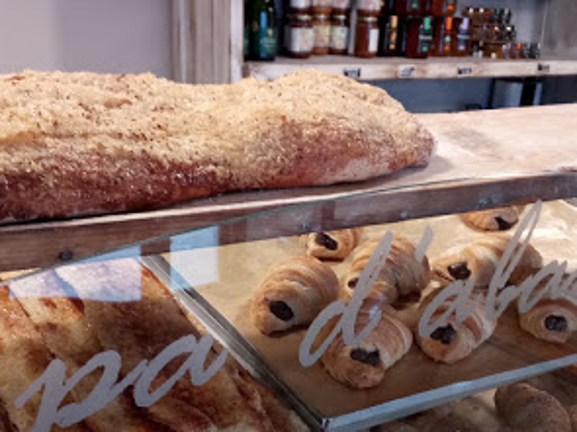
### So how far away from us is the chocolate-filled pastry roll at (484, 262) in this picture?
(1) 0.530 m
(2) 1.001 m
2

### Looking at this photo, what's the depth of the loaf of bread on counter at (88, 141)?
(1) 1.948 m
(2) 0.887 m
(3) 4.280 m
2

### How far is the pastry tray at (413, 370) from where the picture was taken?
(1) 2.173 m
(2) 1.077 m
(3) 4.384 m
2

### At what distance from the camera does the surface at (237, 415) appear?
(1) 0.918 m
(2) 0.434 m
1

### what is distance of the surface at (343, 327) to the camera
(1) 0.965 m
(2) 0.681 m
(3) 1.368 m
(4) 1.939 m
1

